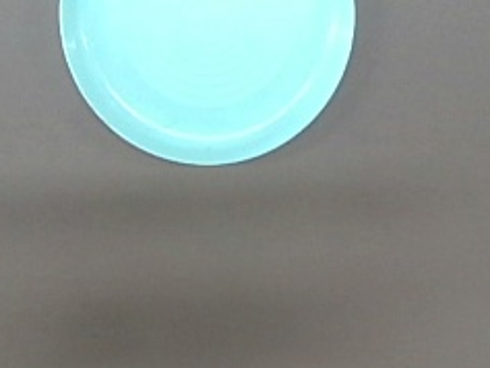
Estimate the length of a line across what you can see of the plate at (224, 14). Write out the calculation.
True size ≈ 18.6 cm
Endpoints: (60, 14), (354, 14)
Apparent size = 354 - 60 = 294 px
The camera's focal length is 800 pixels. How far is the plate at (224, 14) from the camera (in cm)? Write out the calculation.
Distance = focal length · true size / apparent size = 800 · 18.6 / 294 = 50.6 cm
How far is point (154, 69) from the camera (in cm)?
52.0
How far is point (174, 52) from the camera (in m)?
0.52
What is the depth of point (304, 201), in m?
0.55
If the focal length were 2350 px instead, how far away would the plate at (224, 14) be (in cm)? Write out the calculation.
Distance = focal length · true size / apparent size = 2350 · 18.6 / 294 = 148.7 cm
